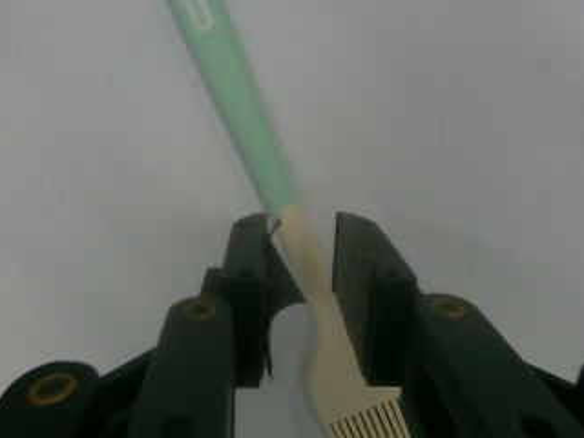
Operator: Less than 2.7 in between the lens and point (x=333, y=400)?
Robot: No.
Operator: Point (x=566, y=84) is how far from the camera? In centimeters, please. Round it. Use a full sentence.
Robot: From the viewpoint of this photo, point (x=566, y=84) is 14 cm away.
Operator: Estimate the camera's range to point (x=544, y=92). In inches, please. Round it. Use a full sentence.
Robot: Point (x=544, y=92) lies at roughly 6 in from the camera.
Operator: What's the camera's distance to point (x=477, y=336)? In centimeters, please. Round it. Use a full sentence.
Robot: The range from the camera to point (x=477, y=336) is 6 cm.
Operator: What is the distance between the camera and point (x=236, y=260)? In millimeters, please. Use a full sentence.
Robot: Point (x=236, y=260) has a depth from the camera of 83 mm.
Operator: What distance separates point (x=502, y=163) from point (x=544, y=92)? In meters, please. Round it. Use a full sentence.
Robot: The actual distance between point (x=502, y=163) and point (x=544, y=92) is close to 0.03 m.
